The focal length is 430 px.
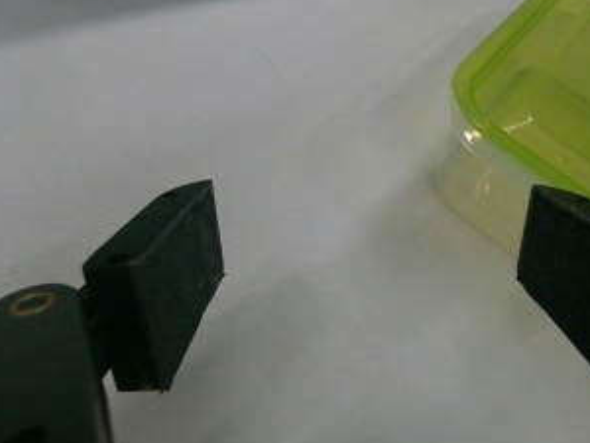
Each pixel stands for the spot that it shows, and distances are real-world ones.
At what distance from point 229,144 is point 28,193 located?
67mm

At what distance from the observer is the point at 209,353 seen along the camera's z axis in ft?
0.420

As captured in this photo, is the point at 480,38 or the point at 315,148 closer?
the point at 315,148

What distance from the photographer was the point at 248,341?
0.431ft

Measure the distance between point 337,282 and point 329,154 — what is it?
57 mm

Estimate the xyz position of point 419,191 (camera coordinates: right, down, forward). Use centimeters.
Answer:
(5.2, -1.2, 17.4)

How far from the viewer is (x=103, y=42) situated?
0.187m

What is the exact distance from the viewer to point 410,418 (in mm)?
126

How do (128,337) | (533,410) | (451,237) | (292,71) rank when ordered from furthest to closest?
(292,71) > (451,237) > (533,410) > (128,337)

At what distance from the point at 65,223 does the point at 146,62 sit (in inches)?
3.17

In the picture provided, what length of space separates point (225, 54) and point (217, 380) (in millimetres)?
141

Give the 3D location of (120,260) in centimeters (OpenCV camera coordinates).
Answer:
(-2.8, 0.6, 7.4)

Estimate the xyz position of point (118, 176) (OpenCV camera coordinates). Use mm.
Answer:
(-60, -16, 154)

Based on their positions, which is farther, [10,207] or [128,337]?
[10,207]

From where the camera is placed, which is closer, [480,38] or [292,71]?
[292,71]

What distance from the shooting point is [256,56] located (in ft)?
0.657

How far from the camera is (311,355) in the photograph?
132 mm

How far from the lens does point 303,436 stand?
0.393 feet

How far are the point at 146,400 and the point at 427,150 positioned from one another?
0.475 feet

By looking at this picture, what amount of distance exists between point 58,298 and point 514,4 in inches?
12.76

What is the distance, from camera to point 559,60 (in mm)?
232

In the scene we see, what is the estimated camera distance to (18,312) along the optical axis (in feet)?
0.232

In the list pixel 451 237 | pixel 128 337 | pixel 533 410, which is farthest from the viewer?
pixel 451 237
